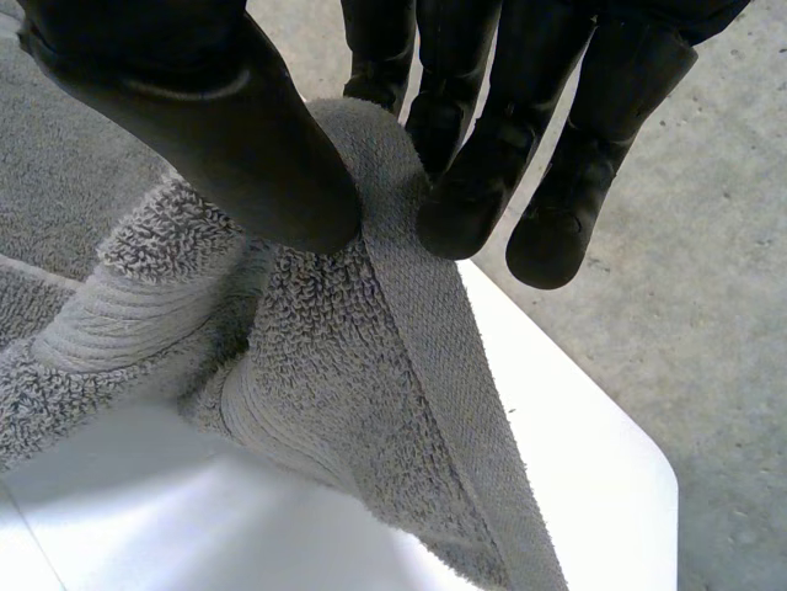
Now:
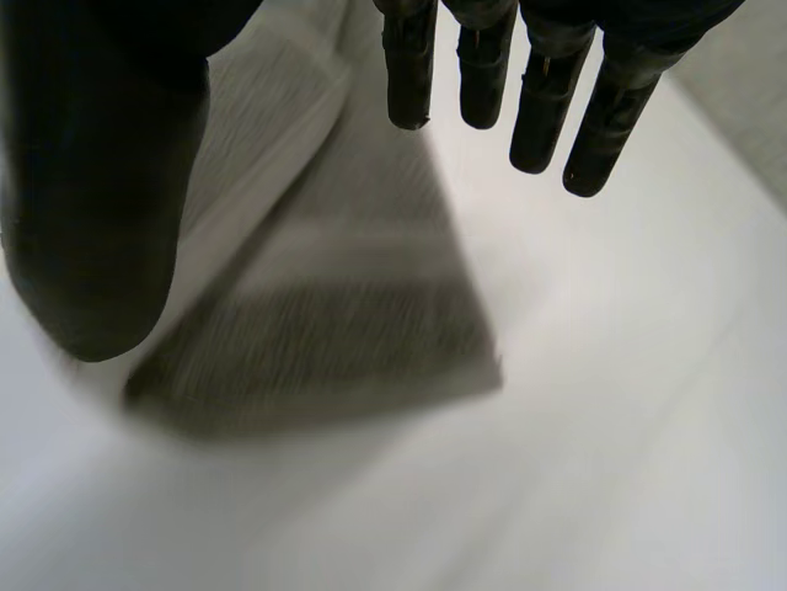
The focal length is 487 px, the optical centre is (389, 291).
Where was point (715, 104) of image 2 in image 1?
[507, 276]
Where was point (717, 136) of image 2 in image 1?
[515, 304]
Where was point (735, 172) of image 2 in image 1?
[535, 338]
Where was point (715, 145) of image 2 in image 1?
[513, 314]
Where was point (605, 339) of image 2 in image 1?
[413, 559]
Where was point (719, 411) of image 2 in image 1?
out of view
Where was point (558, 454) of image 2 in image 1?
out of view
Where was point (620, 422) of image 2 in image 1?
out of view
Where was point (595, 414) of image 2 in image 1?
out of view
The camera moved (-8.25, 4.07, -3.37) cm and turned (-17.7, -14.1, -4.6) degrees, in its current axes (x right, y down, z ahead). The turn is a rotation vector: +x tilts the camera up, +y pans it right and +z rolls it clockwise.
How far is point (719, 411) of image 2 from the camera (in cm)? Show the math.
Match in image 1: out of view, so can't triangulate
Depth by eye ≈ 40.2 cm
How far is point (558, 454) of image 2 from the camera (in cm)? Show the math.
Match in image 1: out of view, so can't triangulate
Depth by eye ≈ 33.8 cm
